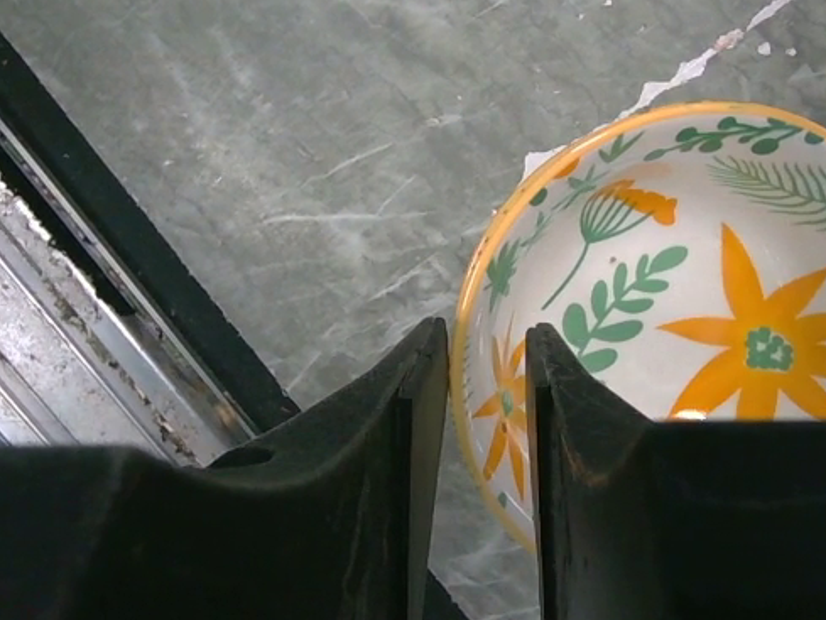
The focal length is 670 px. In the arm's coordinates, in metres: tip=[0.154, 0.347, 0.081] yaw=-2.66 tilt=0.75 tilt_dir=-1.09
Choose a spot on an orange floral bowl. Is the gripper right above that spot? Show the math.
Orange floral bowl: at (723, 261)
Going straight down, the gripper lands at: (501, 300)
Offset right in the image ≈ 0.064 m
Offset up in the image ≈ 0.008 m
Image right, in the arm's axes = (cos(yaw), sin(yaw)) = (cos(-2.66), sin(-2.66)) = (-0.886, -0.463)
Image up, in the arm's axes = (-sin(yaw), cos(yaw)) = (0.463, -0.886)
Move = offset right · image right + offset up · image up = 0.064 · (-0.886, -0.463) + 0.008 · (0.463, -0.886) = (-0.053, -0.037) m
Target = tip + move = (0.154, 0.347) + (-0.053, -0.037) = (0.101, 0.310) m
Distance to move = √((-0.053)² + (-0.037)²) = 0.065 m
Lined up (within 0.02 m)? 0.065 ≥ 0.02, so no
